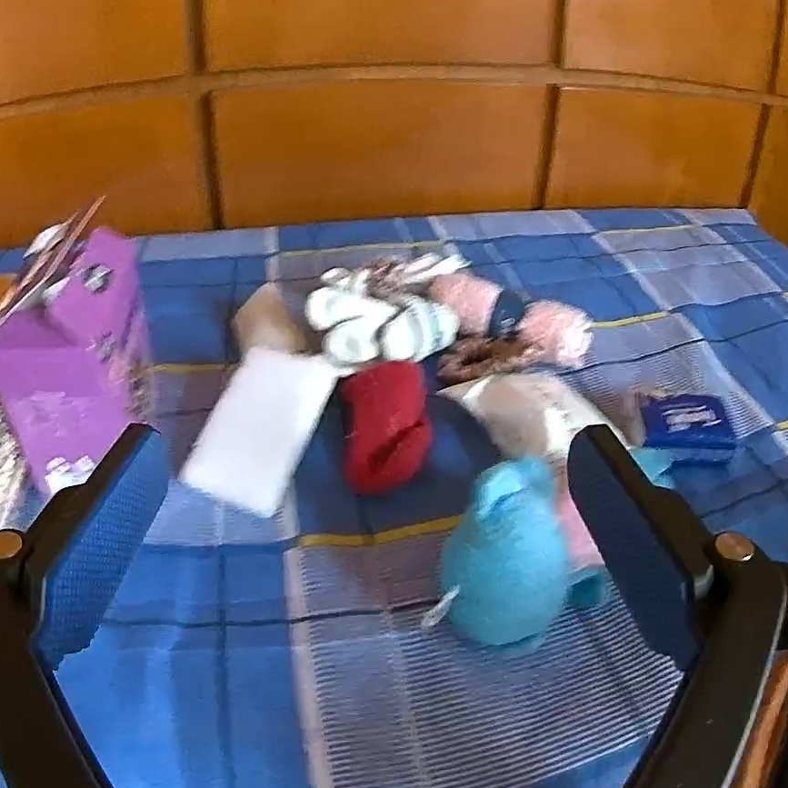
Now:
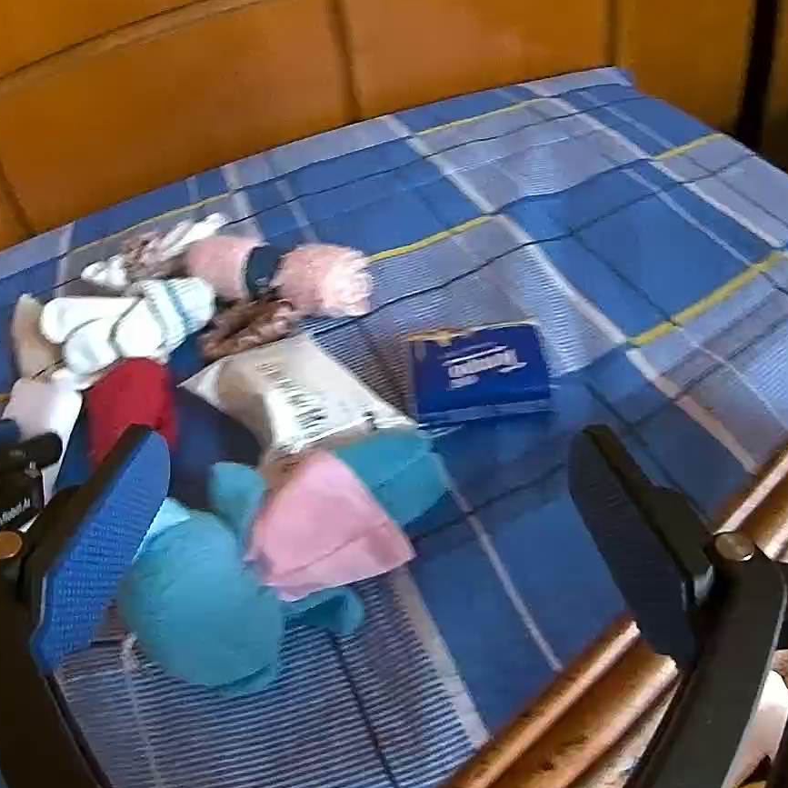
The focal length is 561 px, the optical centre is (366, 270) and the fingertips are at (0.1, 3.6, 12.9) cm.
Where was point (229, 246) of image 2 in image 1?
[480, 286]
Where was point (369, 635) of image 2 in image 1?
[612, 611]
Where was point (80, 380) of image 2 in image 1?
[338, 367]
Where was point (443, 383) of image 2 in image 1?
[663, 427]
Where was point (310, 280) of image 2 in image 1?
[554, 329]
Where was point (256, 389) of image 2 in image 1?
[533, 404]
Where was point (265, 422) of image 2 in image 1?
[539, 431]
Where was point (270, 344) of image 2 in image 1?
[525, 373]
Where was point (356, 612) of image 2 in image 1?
[604, 591]
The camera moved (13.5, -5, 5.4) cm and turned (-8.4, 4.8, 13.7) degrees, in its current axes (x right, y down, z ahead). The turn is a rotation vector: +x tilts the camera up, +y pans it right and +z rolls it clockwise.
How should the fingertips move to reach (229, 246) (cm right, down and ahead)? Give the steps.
In image 1: (480, 286)
Lens distortion: small
With the camera's turn undone = (480, 286) rotated by (8.4, -4.8, -13.7) degrees = (424, 183)
Shift in x = 424 − 229 = 195 px
Pixels from centre = 424 − 366 = 58 px
Depth = (focal length × move right − pixels from centre × move ahead) / shift = (561 × 13.5 − 58 × 5.4) / 195 = (7573.5 − 313.2) / 195 = 7260.3 / 195 = 37.2 cm
Right of the camera ≈ -9.3 cm
Down from the camera ≈ -1.6 cm
Offset = (right, down, depth) − fingertips = (-9.3, -1.6, 37.2) − (0.1, 3.6, 12.9) = (-9.4, -5.2, 24.3) cm
Would the fingertips close on that exact spot? no
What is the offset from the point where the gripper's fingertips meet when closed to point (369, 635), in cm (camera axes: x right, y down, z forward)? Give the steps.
In image 1: (612, 611)
Lens distortion: too large to triangulate
Estimated depth ≈ 19.9 cm
Right of the camera ≈ 0.1 cm
Down from the camera ≈ 15.3 cm
Offset = (right, down, depth) − fingertips = (0.1, 15.3, 19.9) − (0.1, 3.6, 12.9) = (0.0, 11.7, 7.0) cm
Would the fingertips close on that exact spot? no
